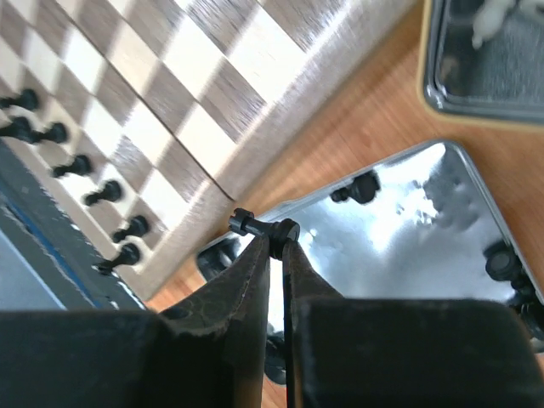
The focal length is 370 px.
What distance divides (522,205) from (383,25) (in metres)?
0.101

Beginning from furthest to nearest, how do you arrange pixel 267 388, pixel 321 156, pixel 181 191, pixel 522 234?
1. pixel 267 388
2. pixel 181 191
3. pixel 321 156
4. pixel 522 234

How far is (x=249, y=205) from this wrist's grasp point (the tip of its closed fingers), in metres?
0.091

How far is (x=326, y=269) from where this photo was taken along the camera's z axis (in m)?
0.225

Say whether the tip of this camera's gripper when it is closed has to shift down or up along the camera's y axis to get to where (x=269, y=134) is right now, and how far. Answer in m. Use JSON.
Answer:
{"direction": "up", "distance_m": 0.051}

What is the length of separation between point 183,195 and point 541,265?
0.195 m

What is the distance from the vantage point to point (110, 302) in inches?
14.62

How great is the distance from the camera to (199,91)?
0.633 feet

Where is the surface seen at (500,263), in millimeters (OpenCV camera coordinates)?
(105, 28, 162)

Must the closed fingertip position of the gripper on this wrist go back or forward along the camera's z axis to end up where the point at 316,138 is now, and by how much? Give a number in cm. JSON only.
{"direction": "forward", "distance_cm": 4.8}

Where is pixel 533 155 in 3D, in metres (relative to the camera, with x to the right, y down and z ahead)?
(0.113, -0.021, 0.150)

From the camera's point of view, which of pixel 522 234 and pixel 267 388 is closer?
pixel 522 234

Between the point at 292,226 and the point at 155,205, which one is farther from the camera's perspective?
the point at 155,205

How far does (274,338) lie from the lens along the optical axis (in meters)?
0.270

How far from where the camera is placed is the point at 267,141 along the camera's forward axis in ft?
0.602

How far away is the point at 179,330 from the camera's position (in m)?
0.044

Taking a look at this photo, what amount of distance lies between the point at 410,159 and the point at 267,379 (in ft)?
0.706

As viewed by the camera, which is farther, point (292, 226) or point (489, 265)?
point (489, 265)

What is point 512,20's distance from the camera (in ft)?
0.441

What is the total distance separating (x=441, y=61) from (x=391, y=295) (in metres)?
0.128

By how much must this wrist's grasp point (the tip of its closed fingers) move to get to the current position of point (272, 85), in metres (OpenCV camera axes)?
(-0.002, -0.073, 0.022)

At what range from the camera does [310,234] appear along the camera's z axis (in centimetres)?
22.0

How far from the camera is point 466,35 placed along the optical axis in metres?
0.143

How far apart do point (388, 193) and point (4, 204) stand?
1.304 feet

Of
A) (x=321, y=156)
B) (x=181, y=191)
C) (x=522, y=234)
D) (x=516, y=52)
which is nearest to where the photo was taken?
(x=516, y=52)

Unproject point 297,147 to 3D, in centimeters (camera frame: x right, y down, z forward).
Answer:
(1.4, -3.2, 20.5)

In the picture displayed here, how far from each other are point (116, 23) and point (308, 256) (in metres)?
0.173
